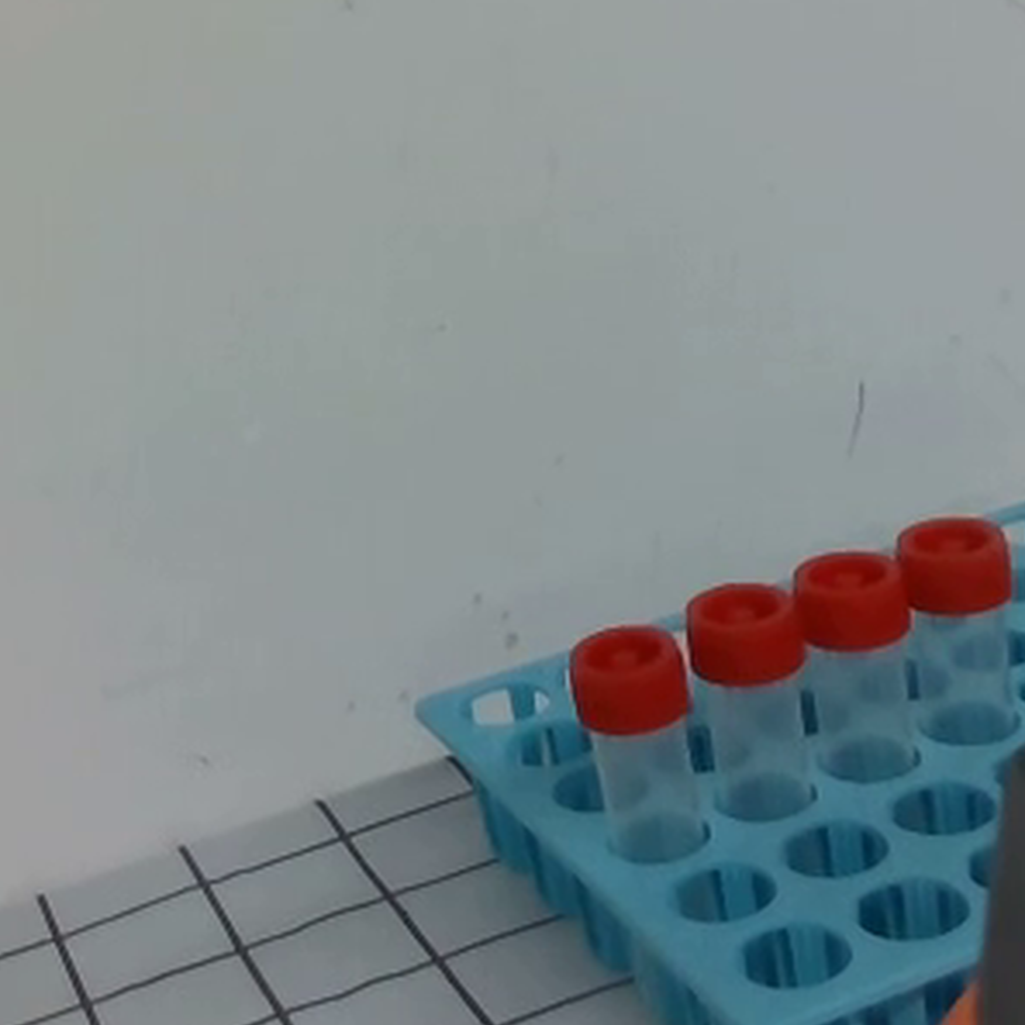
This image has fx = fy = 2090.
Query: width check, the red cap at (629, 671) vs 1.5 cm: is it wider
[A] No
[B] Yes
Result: B
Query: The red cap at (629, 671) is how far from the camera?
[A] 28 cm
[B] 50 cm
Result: B
